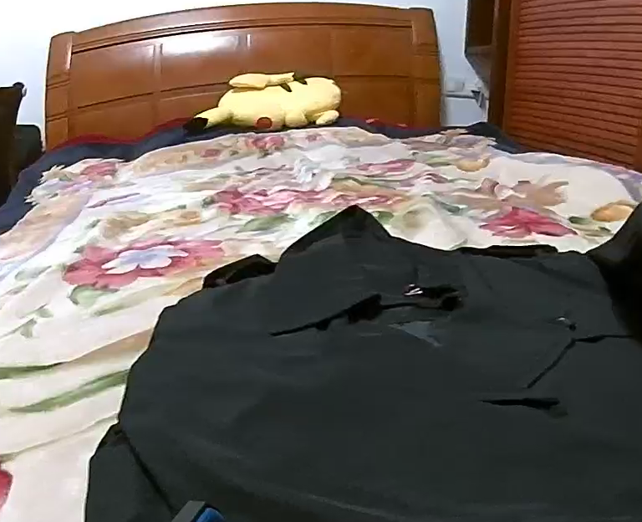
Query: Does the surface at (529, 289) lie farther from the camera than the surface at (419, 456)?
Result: yep
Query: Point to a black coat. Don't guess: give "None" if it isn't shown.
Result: (453, 439)
